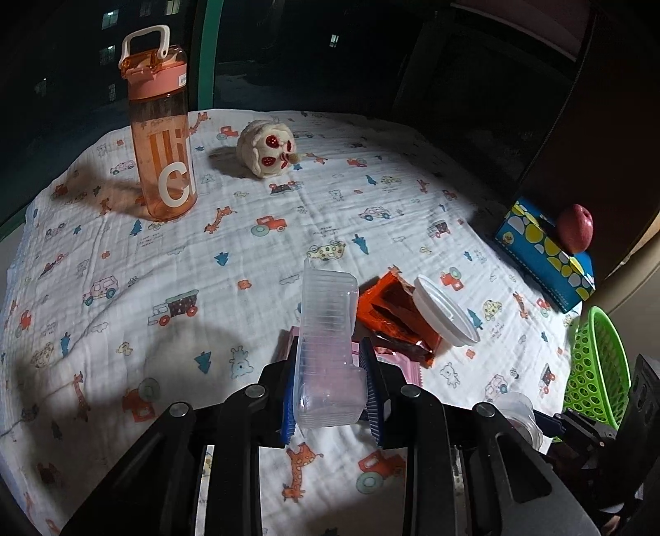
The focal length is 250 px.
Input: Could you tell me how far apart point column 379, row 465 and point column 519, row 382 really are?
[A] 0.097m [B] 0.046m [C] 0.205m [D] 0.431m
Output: C
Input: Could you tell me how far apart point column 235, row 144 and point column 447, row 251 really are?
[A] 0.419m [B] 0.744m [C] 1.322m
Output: A
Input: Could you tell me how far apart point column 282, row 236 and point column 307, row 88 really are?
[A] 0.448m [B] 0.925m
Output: A
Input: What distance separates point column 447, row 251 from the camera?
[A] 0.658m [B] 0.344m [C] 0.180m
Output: B
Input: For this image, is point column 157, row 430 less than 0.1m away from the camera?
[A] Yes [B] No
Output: A
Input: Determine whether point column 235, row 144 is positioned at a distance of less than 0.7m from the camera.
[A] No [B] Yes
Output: B
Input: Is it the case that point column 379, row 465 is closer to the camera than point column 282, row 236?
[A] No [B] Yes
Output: B
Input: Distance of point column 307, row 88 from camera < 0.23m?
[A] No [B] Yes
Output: A
